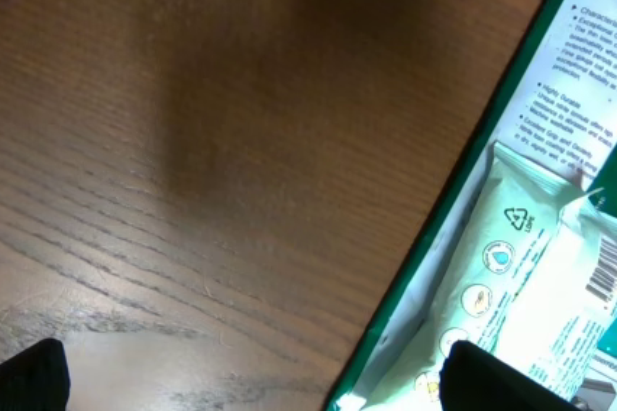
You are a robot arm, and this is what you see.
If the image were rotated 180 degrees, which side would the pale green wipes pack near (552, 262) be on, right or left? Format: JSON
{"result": "left"}
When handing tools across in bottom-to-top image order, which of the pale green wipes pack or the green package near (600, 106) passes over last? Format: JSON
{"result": "the green package"}
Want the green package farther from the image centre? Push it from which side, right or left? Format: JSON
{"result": "left"}
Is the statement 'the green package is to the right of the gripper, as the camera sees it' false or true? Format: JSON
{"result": "true"}
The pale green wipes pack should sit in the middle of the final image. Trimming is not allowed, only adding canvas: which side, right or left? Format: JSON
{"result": "right"}
